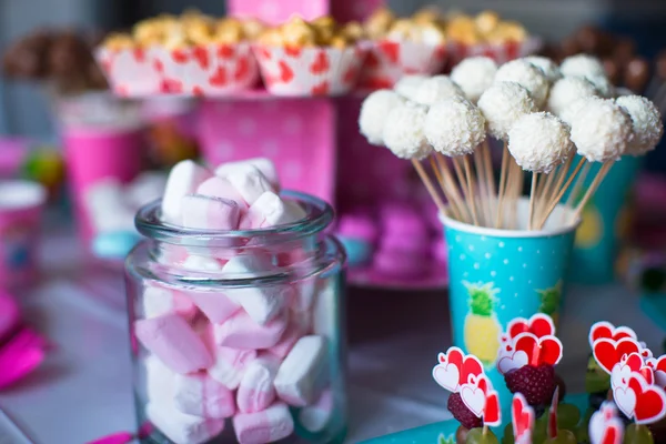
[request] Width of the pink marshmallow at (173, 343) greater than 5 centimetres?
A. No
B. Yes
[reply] A
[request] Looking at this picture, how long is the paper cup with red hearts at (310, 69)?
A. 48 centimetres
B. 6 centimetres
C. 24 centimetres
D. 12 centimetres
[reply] B
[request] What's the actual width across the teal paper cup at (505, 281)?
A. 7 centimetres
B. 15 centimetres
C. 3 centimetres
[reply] A
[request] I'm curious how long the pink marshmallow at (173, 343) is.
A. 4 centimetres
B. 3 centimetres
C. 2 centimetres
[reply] A
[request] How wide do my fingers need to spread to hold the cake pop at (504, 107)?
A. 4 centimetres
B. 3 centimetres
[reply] B
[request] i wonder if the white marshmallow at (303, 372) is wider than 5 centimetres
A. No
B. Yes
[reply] A
